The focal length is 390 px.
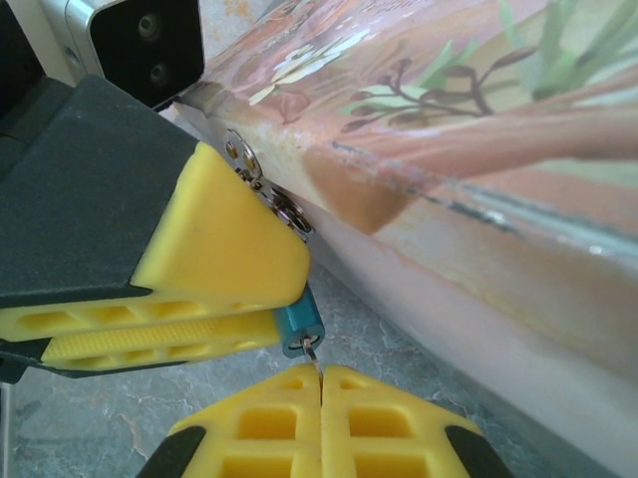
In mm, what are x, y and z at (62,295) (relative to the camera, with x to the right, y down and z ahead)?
(-44, 10, 66)

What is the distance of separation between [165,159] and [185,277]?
0.026 m

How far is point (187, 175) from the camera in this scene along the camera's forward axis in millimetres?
80

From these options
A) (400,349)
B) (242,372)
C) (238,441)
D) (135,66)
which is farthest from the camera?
(242,372)

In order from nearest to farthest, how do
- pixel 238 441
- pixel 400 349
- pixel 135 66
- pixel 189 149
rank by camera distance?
1. pixel 238 441
2. pixel 189 149
3. pixel 135 66
4. pixel 400 349

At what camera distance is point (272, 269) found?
0.298 ft

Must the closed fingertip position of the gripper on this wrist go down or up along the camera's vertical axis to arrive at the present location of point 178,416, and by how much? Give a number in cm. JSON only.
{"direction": "down", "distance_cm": 7.2}

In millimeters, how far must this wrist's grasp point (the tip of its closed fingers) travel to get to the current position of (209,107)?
94

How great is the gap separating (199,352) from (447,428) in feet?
0.235

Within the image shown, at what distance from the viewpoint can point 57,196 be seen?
0.238 feet

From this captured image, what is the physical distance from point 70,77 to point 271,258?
10.7 cm

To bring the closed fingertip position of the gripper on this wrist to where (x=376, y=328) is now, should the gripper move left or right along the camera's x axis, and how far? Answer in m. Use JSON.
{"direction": "right", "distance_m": 0.024}

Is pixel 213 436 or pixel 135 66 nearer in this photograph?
pixel 213 436

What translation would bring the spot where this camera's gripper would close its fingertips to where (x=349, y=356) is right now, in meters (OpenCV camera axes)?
(0.012, 0.021, 0.089)

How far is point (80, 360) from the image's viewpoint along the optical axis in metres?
0.103

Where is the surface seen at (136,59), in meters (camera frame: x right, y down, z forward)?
(-0.063, -0.060, 0.130)

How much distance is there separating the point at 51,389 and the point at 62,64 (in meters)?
0.334

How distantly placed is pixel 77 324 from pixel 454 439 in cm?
7.5

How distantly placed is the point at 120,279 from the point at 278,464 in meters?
0.041

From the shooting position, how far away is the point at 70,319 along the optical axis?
0.261ft

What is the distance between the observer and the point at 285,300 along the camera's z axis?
93 millimetres

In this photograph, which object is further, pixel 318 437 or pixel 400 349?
pixel 400 349

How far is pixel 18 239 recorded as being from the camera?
6.7 centimetres

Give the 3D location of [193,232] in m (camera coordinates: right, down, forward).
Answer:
(-0.025, -0.001, 0.076)

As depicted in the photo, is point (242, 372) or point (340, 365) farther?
point (242, 372)

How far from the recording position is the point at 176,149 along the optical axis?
0.272 ft

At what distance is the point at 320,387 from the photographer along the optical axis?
78 mm
